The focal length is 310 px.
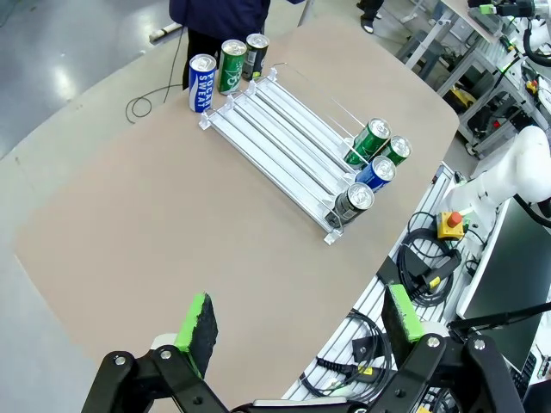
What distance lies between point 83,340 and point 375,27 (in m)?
3.25

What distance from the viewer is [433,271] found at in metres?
0.79

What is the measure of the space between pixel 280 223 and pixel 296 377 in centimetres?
30.0

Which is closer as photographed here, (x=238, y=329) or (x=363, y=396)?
(x=238, y=329)

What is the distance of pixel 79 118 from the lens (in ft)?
5.09

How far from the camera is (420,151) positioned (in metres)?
0.79

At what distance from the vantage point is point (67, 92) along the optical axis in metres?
1.59

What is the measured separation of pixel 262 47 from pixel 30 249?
65.1 centimetres

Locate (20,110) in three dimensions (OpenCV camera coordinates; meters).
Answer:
(-1.661, -0.653, 1.467)

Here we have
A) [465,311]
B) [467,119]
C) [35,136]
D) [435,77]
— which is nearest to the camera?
[465,311]

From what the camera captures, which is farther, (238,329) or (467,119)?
(467,119)

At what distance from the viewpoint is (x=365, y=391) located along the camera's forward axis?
0.64 m

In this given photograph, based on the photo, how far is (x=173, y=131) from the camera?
633 mm

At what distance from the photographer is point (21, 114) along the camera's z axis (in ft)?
4.81

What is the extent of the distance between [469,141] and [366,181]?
2.36 m

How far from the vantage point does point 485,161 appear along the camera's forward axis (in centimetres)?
215.4

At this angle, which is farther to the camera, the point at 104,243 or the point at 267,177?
the point at 267,177

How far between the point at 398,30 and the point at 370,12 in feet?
1.64

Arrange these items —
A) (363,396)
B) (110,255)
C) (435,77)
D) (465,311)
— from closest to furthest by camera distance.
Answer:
(110,255) < (363,396) < (465,311) < (435,77)

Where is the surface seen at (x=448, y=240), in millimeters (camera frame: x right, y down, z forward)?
(536, 92, 857)

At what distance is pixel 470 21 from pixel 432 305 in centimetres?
187.3

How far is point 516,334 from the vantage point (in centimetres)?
73.5

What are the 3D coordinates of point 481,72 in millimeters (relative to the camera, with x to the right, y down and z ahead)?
(1861, -1243, 2178)
